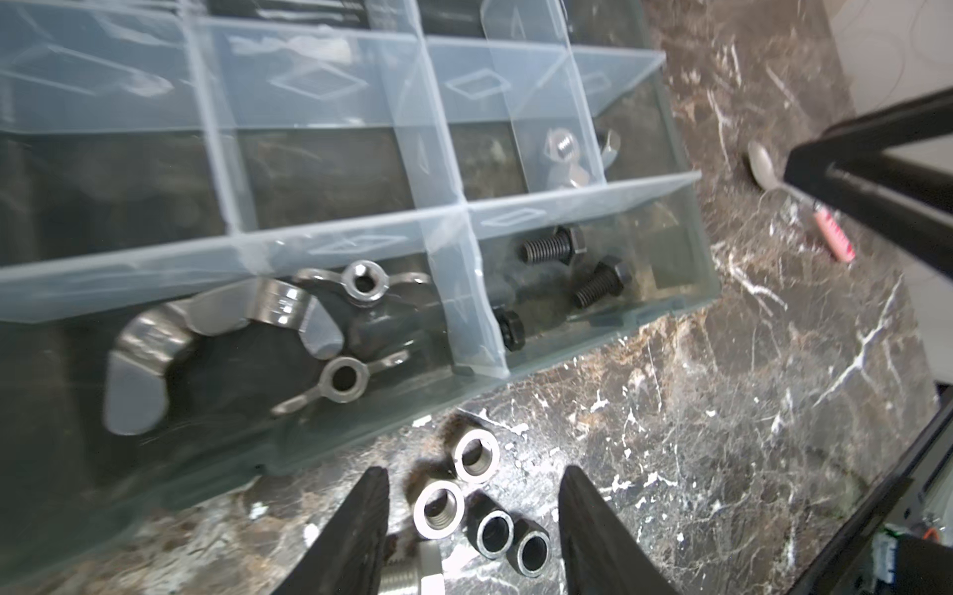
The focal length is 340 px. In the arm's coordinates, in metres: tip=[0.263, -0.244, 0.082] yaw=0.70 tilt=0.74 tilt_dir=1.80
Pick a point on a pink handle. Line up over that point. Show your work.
Pink handle: at (839, 244)
Going straight down, the gripper lands at: (410, 435)
Error right in the image ~ 0.418 m
Error up in the image ~ 0.137 m
Image right, in the arm's axes = (cos(yaw), sin(yaw)) = (cos(0.70), sin(0.70)) = (0.765, 0.644)
Image up, in the arm's axes = (-sin(yaw), cos(yaw)) = (-0.644, 0.765)
Move = error right * image right + error up * image up = 0.418 * (0.765, 0.644) + 0.137 * (-0.644, 0.765) = (0.232, 0.374) m
Target = tip + move = (0.263, -0.244) + (0.232, 0.374) = (0.495, 0.130) m
Distance to move = sqrt(0.232**2 + 0.374**2) = 0.440 m
Lined up before moving (within 0.02 m)? 0.440 >= 0.02, so no
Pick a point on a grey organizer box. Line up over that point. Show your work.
Grey organizer box: at (147, 67)
Going straight down, the gripper lands at: (410, 435)
Error right in the image ~ -0.099 m
Error up in the image ~ 0.123 m
Image right, in the arm's axes = (cos(yaw), sin(yaw)) = (cos(0.70), sin(0.70)) = (0.765, 0.644)
Image up, in the arm's axes = (-sin(yaw), cos(yaw)) = (-0.644, 0.765)
Move = error right * image right + error up * image up = -0.099 * (0.765, 0.644) + 0.123 * (-0.644, 0.765) = (-0.155, 0.030) m
Target = tip + move = (0.263, -0.244) + (-0.155, 0.030) = (0.108, -0.214) m
Distance to move = sqrt((-0.155)**2 + 0.030**2) = 0.158 m
Lined up before moving (within 0.02 m)? 0.158 >= 0.02, so no
